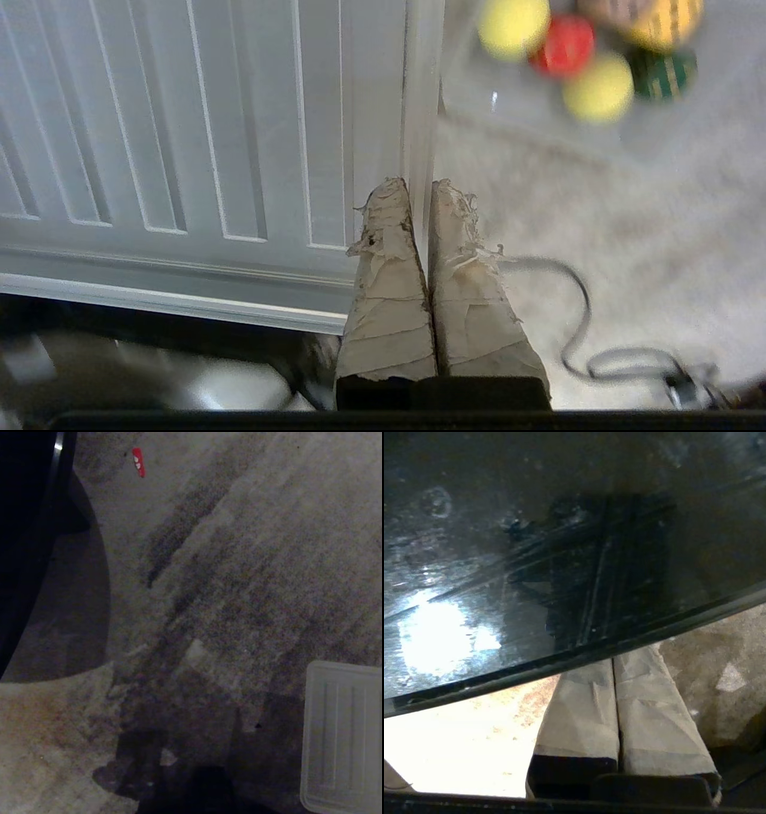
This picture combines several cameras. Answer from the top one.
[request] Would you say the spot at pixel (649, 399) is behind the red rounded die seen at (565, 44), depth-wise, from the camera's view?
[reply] yes
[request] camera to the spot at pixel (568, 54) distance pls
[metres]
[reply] 0.373 metres.
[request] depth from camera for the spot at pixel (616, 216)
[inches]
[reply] It's 21.8 inches away.
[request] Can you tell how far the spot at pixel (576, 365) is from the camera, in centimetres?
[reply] It's roughly 76.6 centimetres from the lens.
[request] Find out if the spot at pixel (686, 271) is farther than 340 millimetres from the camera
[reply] yes
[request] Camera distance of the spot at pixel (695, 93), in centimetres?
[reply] It's about 45.0 centimetres away.
